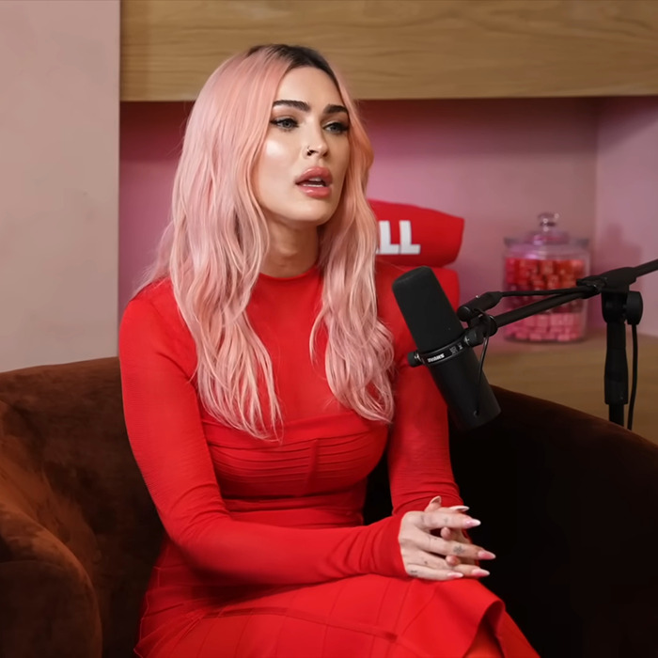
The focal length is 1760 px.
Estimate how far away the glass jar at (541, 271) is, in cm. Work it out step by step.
Edges: (546, 212), (546, 342)
Physical size across the view ≈ 20.5 cm
Size in the image = 342 - 212 = 130 px
Distance from the camera = focal length * physical size / size in the image = 1760 * 20.5 / 130 = 277.5 cm
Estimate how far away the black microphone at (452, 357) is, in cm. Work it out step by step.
Edges: (405, 272), (473, 428)
Physical size across the view ≈ 16.8 cm
Size in the image = sqrt((473 - 405)^2 + (428 - 272)^2) = 170 px
Distance from the camera = focal length * physical size / size in the image = 1760 * 16.8 / 170 = 173.9 cm
